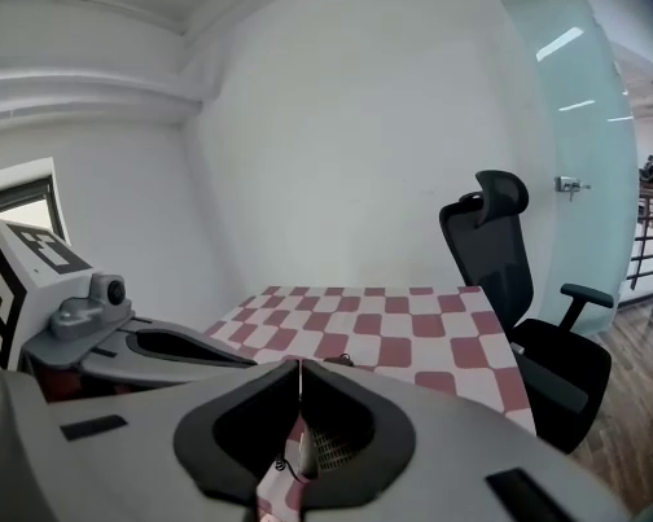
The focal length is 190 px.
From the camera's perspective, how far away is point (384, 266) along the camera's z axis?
46.15 inches

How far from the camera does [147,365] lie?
0.236 feet

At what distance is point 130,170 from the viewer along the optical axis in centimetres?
88.2

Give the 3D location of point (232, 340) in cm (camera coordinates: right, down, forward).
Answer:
(-26.1, 22.6, 49.1)

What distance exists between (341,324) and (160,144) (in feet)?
5.91

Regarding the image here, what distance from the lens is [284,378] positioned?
85 mm

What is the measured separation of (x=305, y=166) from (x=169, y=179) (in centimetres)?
110.5

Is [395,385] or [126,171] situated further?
[126,171]

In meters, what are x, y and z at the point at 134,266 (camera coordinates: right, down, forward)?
(-1.279, 0.033, 0.947)

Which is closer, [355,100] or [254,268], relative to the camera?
[355,100]

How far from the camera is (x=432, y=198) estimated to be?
964 millimetres

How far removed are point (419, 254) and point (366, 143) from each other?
2.209ft

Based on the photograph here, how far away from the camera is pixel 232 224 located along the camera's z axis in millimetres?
1404

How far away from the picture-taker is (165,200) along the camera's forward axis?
3.800 feet

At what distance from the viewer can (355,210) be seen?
3.631 feet

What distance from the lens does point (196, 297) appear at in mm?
1377

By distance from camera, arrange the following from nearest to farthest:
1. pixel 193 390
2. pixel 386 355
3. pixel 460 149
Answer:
pixel 193 390, pixel 386 355, pixel 460 149

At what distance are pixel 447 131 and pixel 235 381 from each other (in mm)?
1212

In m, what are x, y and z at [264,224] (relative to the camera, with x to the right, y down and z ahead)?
(-0.429, -0.258, 1.317)

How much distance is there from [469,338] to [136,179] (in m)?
1.86

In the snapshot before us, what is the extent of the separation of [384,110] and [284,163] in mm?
640

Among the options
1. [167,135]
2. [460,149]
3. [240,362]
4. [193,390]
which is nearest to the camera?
[193,390]
